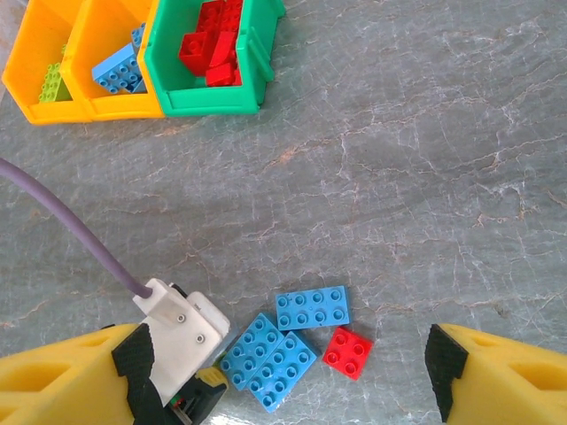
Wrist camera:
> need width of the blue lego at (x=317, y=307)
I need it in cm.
3.0 centimeters
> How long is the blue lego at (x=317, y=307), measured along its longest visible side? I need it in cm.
6.3 centimeters
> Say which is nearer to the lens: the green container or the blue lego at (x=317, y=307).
the blue lego
